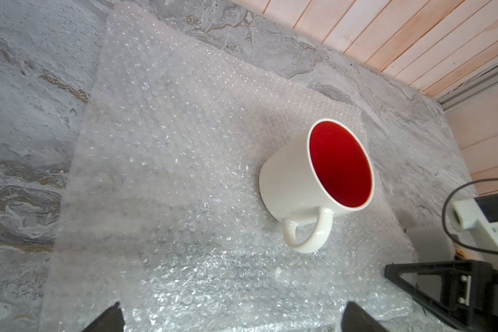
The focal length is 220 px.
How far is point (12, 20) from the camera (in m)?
0.195
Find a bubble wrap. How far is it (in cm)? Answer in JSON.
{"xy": [169, 242], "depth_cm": 19.4}
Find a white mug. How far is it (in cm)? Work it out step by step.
Pixel: (298, 188)
Edges: (276, 219), (360, 143)
Size in the image = √((360 − 276)² + (219 − 143)²) = 113 px
Real size ≈ 11.6 cm
Depth = focal length × real size / size in the image = 220 × 11.6 / 113 = 22.6 cm
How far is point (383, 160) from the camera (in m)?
0.388
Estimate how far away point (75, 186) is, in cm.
17.7
